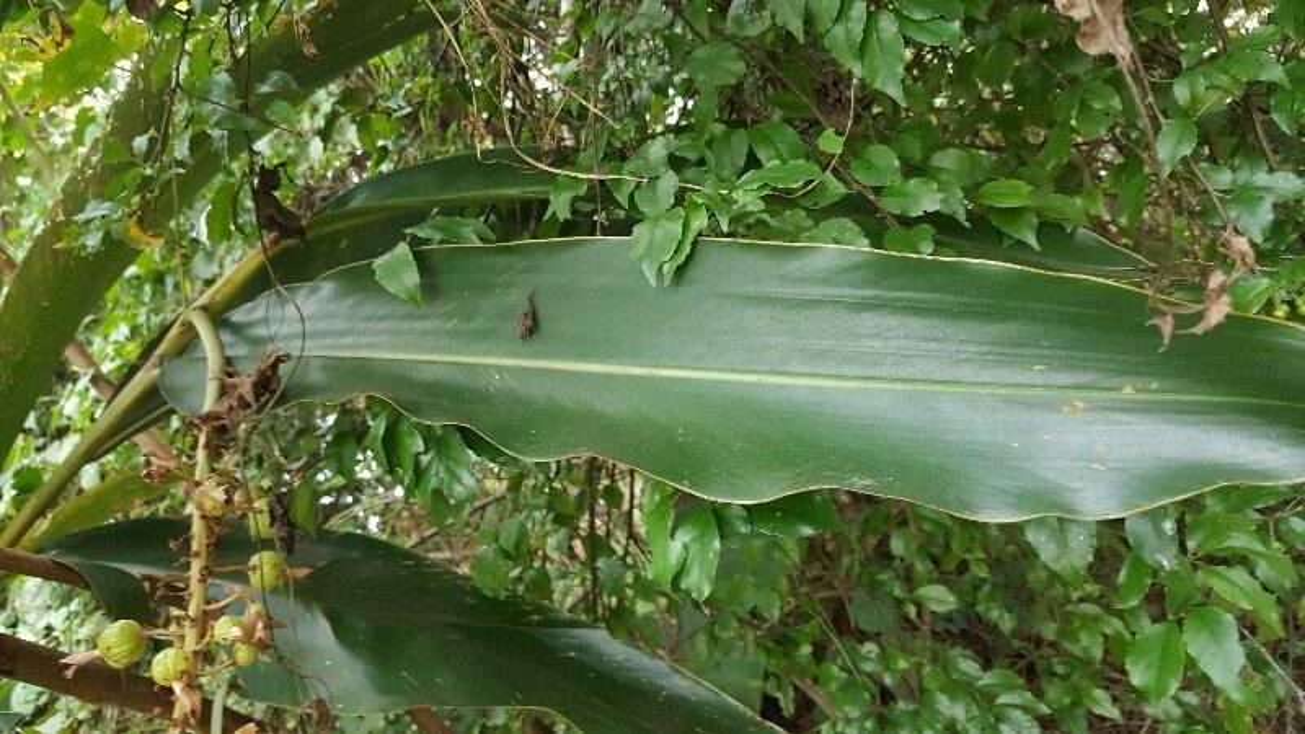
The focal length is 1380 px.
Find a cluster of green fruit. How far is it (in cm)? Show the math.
Pixel: (221, 630)
Edges: (111, 666), (284, 578)
Apparent size = sqrt((284 - 111)^2 + (666 - 578)^2) = 194 px
Real size: about 8.4 cm
Distance from the camera = focal length * real size / apparent size = 1380 * 8.4 / 194 = 59.8 cm
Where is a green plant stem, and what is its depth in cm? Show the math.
Pixel: (196, 508)
Edges: (176, 723), (209, 318)
Apparent size = sqrt((209 - 176)^2 + (723 - 318)^2) = 406 px
Real size: about 18.2 cm
Distance from the camera = focal length * real size / apparent size = 1380 * 18.2 / 406 = 61.9 cm
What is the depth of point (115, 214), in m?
0.81
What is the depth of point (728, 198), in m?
0.70
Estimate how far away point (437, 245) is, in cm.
78.3
